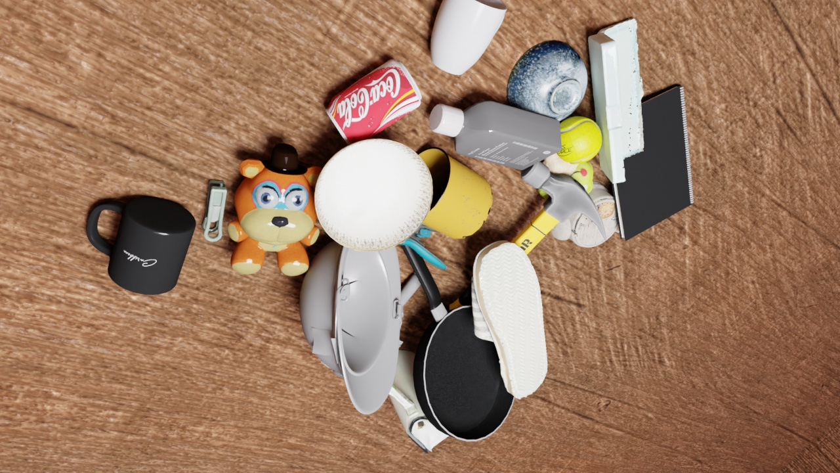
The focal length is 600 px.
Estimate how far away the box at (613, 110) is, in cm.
83.1
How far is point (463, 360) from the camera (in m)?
0.902
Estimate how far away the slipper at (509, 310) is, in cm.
93.5
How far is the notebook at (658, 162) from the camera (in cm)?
94.5
